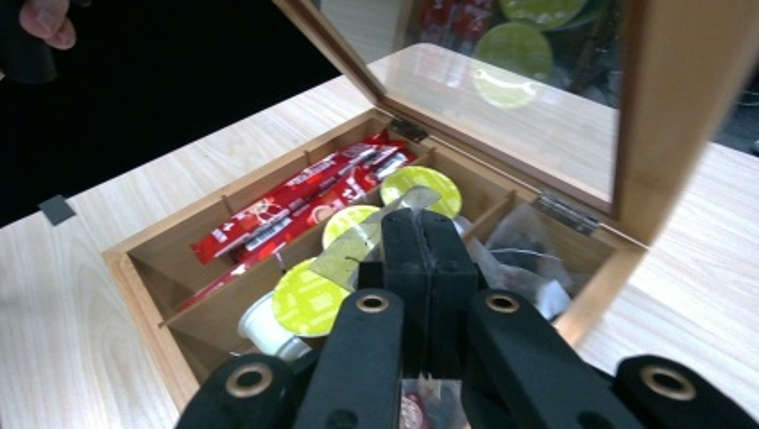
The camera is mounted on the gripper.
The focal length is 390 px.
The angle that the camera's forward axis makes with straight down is 44°.
